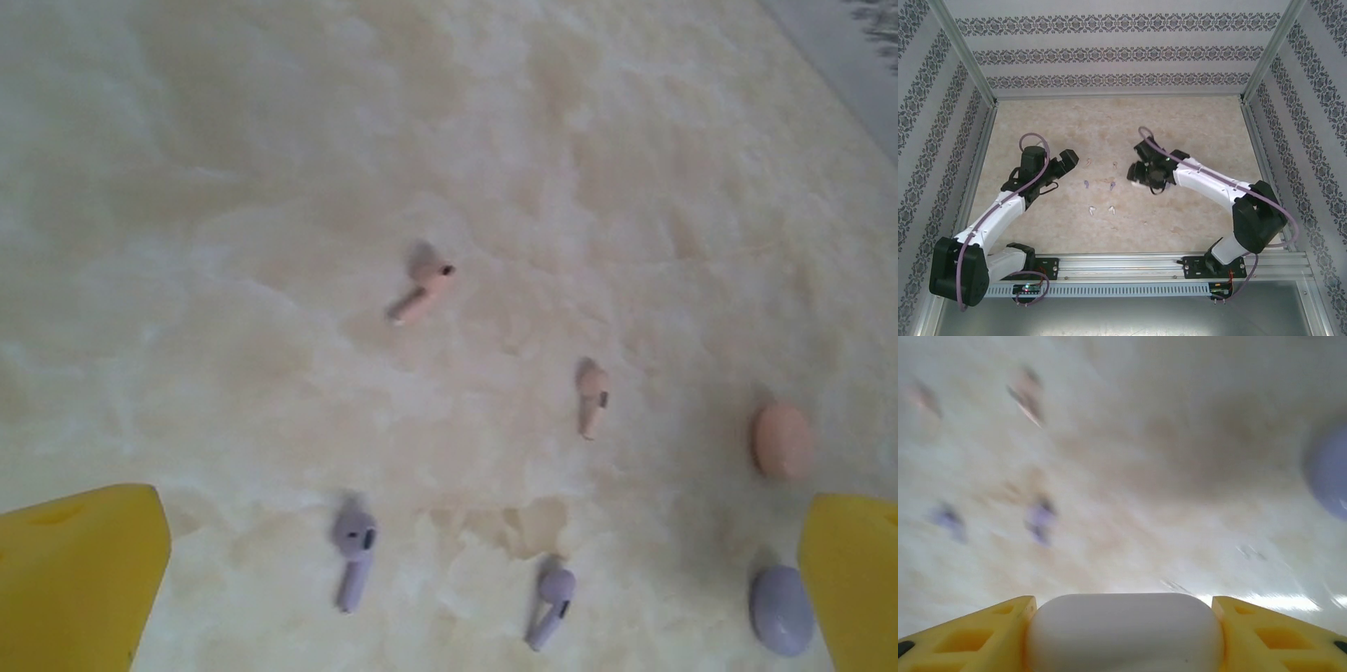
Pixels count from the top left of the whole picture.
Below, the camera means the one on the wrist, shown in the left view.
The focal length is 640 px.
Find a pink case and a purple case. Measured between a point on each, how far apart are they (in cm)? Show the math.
Pink case: pixel (782, 439), depth ≈ 39.0 cm
Purple case: pixel (782, 609), depth ≈ 36.1 cm
Offset in the image plane ≈ 9.2 cm
Depth offset = 39.0 - 36.1 = 2.9 cm
Distance = √(offset in the image plane² + depth offset²) = √(9.2² + 2.9²) = 9.6 cm
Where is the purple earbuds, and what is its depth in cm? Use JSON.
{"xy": [353, 551], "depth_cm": 21.4}
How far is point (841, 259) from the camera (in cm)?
54.4
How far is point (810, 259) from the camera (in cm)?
50.3
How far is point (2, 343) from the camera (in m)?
0.165
